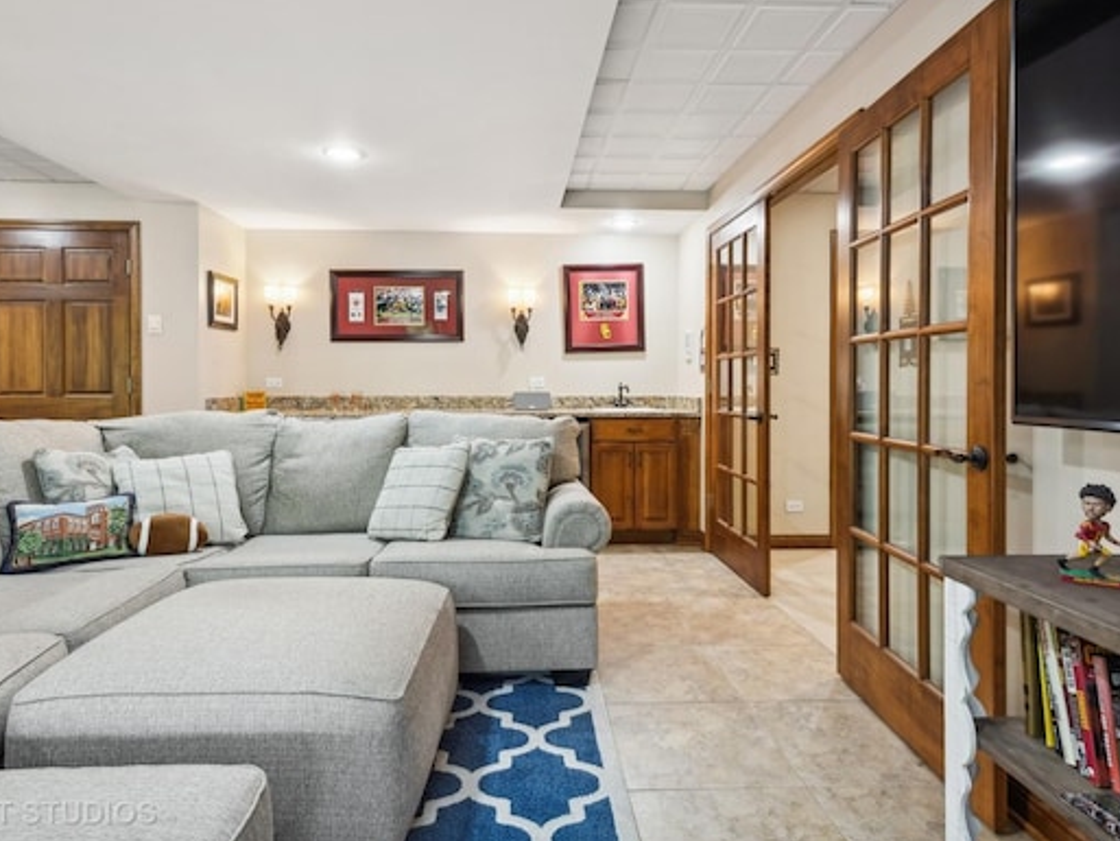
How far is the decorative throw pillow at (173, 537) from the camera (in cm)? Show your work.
Opposite edges: (129, 537), (208, 532)
True size ~ 28.1 cm
Size in pixels = sqrt((208 - 129)**2 + (537 - 532)**2) = 79 px
Focal length ~ 690 px
Distance from the camera = focal length * true size / size in pixels = 690 * 28.1 / 79 = 245.4 cm
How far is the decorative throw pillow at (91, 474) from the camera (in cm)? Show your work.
Opposite edges: (32, 461), (138, 458)
True size ~ 36.9 cm
Size in pixels = sqrt((138 - 32)**2 + (461 - 458)**2) = 106 px
Distance from the camera = focal length * true size / size in pixels = 690 * 36.9 / 106 = 240.2 cm
